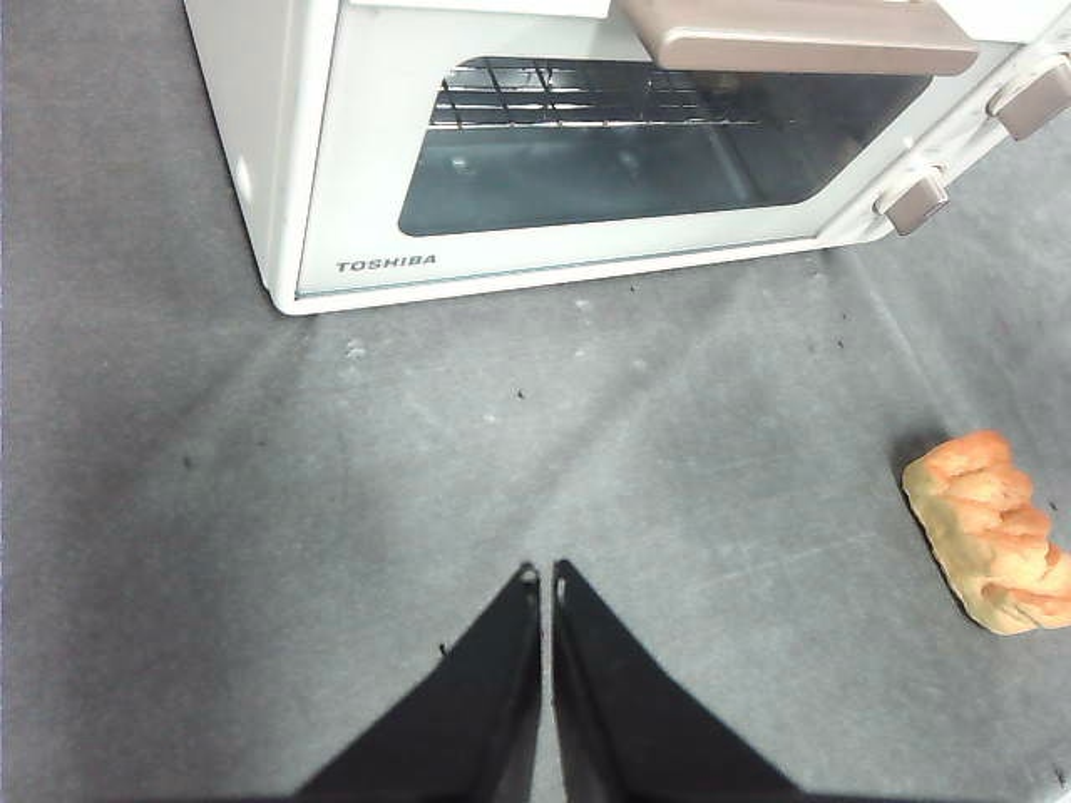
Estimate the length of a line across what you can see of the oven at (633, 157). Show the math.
True span ≈ 37.2 cm
Edges: (228, 157), (979, 157)
Span in pixels = 979 - 228 = 751 px
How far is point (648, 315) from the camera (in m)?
0.41
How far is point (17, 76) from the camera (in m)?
0.34
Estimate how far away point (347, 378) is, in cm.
33.5
